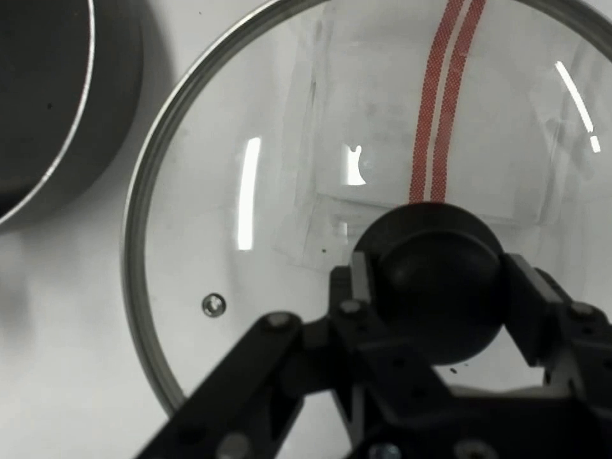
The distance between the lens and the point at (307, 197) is 13.0 in.
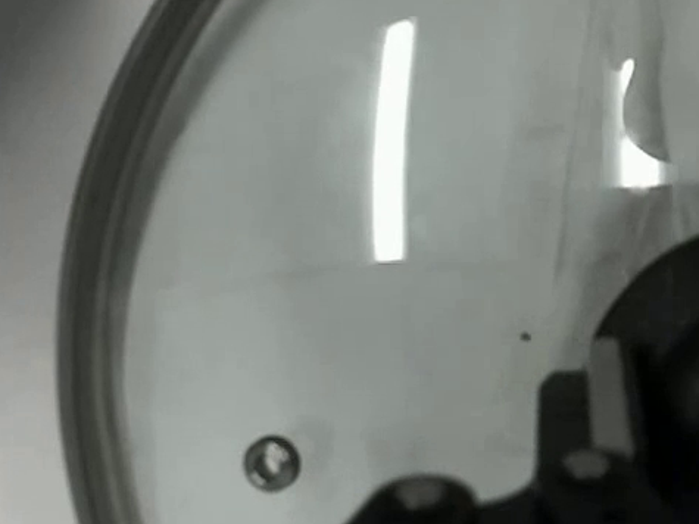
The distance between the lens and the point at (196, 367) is 8.9 in.
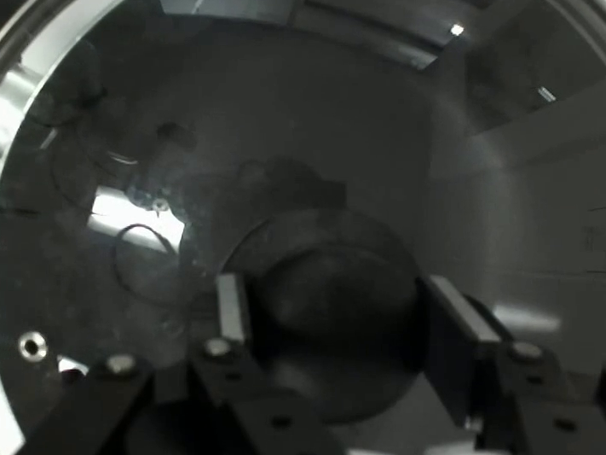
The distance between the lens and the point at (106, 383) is 4.2 in.
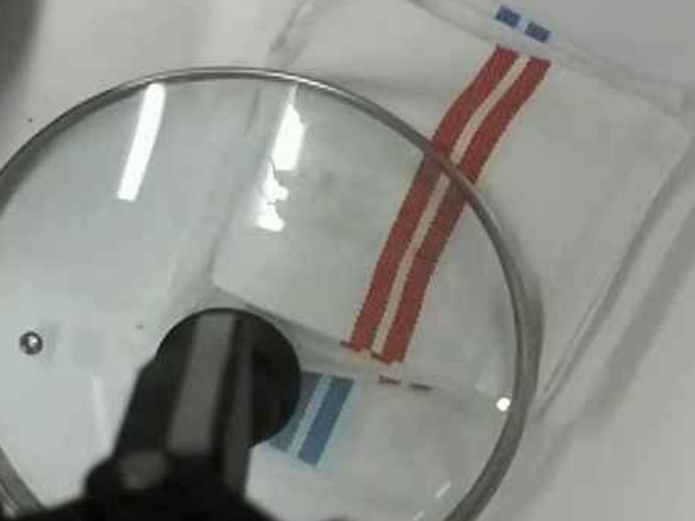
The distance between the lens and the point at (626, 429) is 20.6 in.
